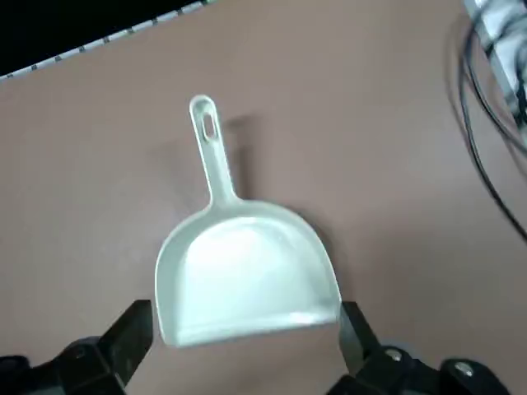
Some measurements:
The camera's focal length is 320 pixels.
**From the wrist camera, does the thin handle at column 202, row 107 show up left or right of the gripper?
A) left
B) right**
A)

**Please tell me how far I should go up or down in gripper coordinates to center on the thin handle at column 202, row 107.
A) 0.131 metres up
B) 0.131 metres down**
A)

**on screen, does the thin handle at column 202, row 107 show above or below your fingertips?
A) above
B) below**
A)

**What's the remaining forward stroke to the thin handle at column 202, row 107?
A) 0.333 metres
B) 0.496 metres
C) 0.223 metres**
C)

